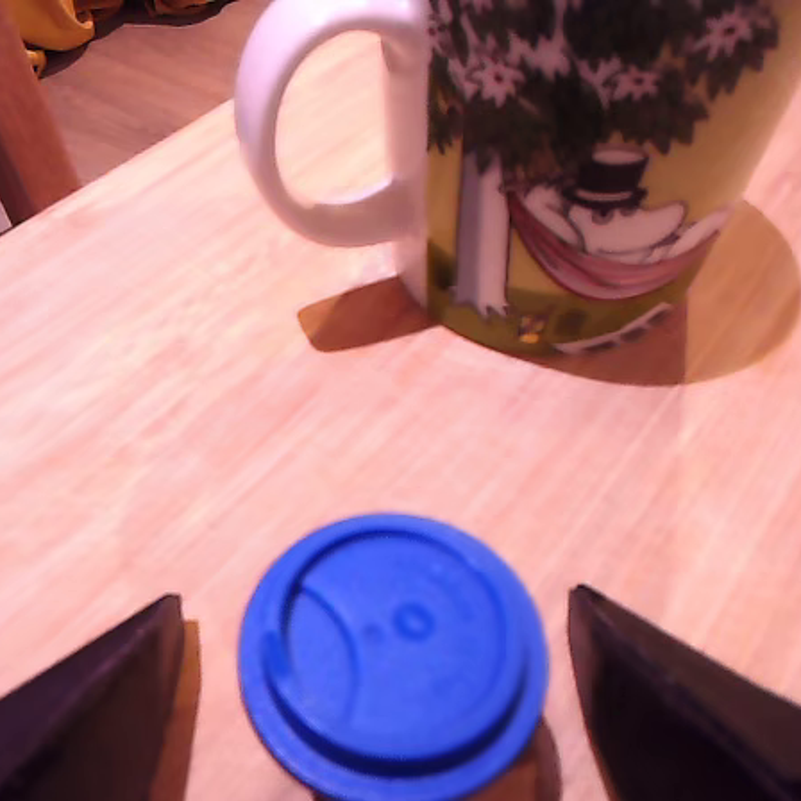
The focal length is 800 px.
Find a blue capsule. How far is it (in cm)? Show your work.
Pixel: (392, 658)
Opposite edges: (238, 664), (546, 664)
Size in the image = 546 - 238 = 308 px
Real size: about 3.6 cm
Distance from the camera = focal length * real size / size in the image = 800 * 3.6 / 308 = 9.4 cm
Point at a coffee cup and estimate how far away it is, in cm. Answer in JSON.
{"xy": [603, 161], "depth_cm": 13.3}
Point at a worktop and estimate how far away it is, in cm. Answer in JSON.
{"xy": [31, 412], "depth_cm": 16.6}
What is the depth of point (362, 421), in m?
0.164
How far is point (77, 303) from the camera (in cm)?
18.5
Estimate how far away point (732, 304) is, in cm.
18.5
